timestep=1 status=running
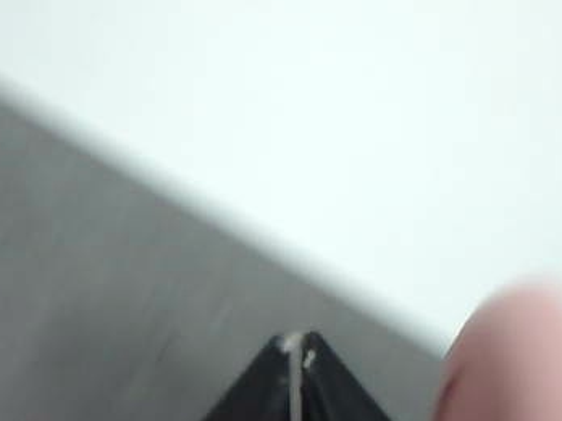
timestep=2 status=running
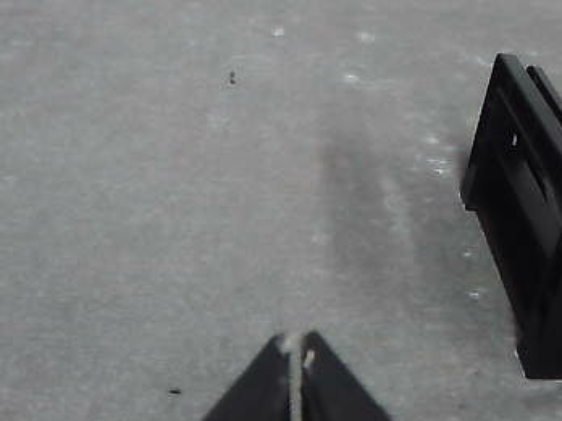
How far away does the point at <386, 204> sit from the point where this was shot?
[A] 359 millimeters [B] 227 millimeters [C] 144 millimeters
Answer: A
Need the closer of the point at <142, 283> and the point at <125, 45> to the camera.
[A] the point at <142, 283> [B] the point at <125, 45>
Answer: A
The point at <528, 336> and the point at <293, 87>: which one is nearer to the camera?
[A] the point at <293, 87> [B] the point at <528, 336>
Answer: B
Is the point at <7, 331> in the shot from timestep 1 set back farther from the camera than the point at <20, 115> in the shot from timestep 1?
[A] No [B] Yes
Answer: A
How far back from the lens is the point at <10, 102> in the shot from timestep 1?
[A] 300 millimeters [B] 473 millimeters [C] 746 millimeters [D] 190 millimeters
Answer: C
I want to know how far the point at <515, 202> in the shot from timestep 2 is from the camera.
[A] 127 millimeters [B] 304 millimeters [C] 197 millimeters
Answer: B
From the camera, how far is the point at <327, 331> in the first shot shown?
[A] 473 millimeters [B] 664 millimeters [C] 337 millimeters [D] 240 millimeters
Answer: B
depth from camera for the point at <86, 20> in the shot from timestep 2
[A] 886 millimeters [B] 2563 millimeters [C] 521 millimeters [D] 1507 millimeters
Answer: C
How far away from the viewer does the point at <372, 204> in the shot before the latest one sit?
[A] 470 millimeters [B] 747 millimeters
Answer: B
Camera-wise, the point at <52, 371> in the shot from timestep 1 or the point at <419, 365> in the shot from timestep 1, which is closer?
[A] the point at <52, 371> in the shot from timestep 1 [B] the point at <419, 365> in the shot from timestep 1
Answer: A
